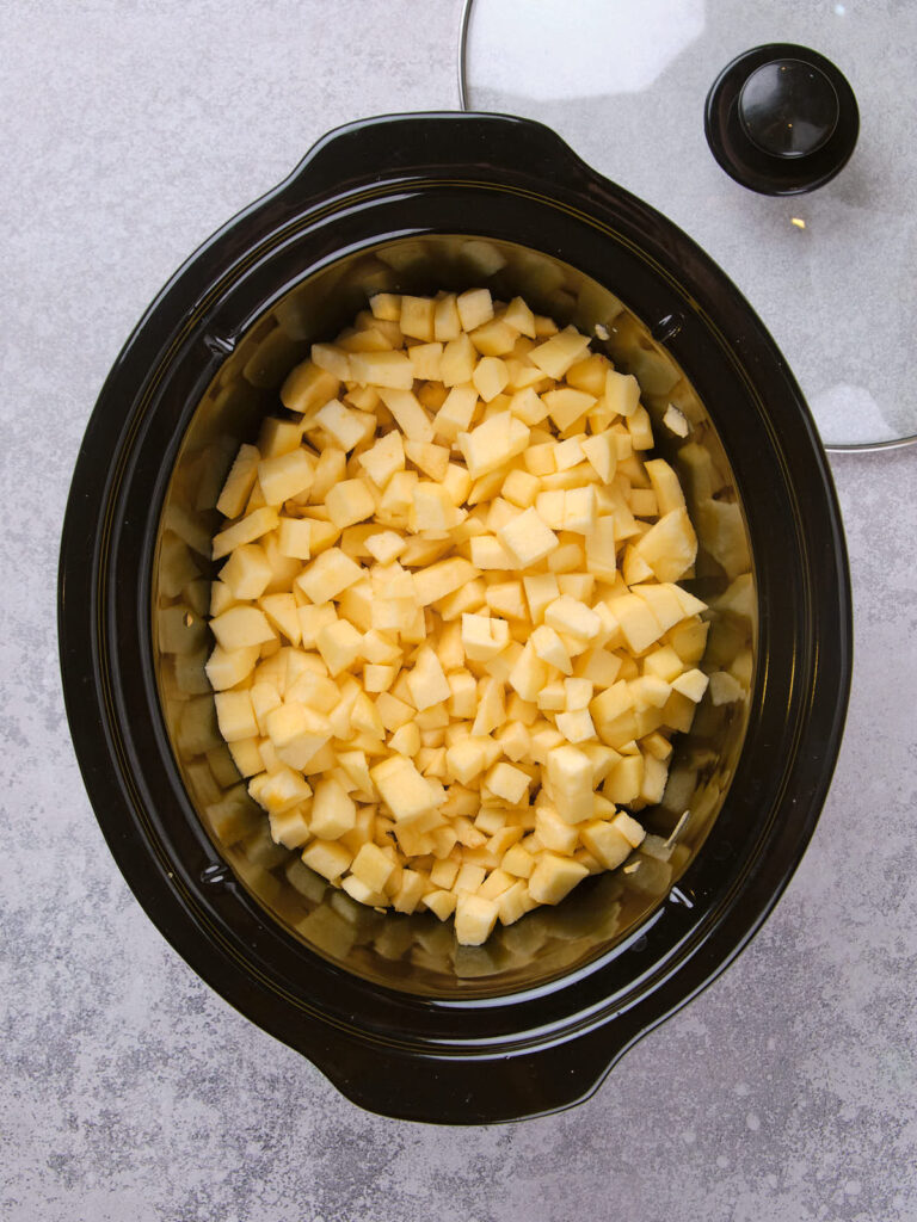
[request] Between the slow cooker handle at (x=434, y=155) and the black ceramic crock at (x=155, y=619), how far is it in m? Reply in plain English.
[reply] A straight line from the black ceramic crock at (x=155, y=619) to the slow cooker handle at (x=434, y=155) would be 0.176 m long.
[request] Let's figure out how wide the lid knob is. Measure in m. Reply in plain English.
[reply] Side to side, the width of the lid knob is about 0.056 m.
[request] Hey, how wide's the pile of chopped apple in m? Reply in plain English.
[reply] The width across the pile of chopped apple works out to 0.174 m.
[request] How broad is the black ceramic crock in m? Reply in plain English.
[reply] Edge to edge, the black ceramic crock spans 0.261 m.
[request] What's the range from the camera to the black ceramic crock in m? Reply in plain English.
[reply] The distance between the lens and the black ceramic crock is 0.460 m.
